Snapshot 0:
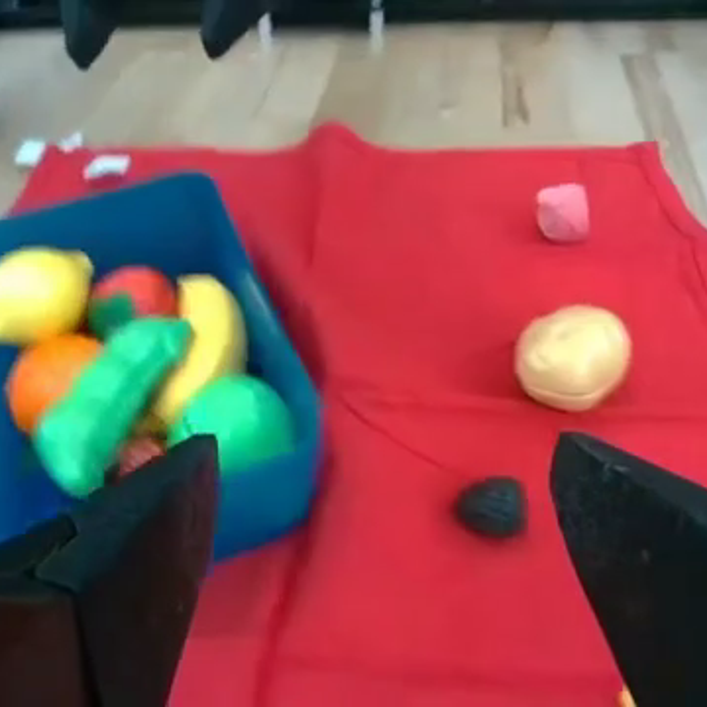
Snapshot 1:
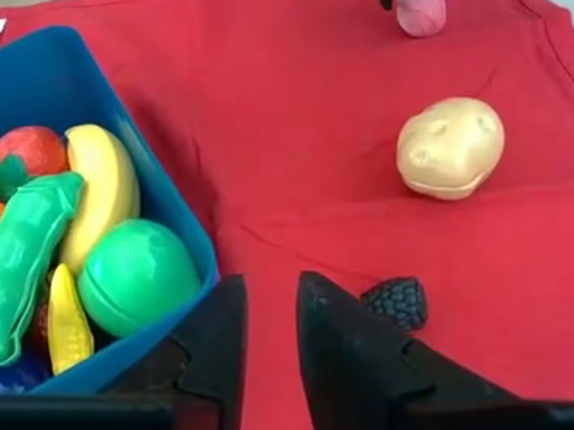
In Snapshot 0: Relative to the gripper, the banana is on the left.
